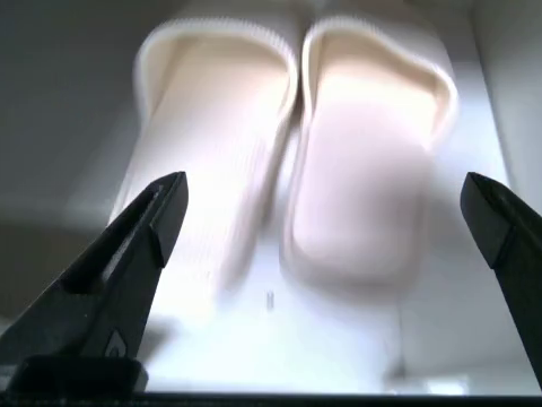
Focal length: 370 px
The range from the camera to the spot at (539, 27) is 21.2cm.
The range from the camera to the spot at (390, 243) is 18.6cm.
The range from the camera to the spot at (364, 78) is 22.1cm.
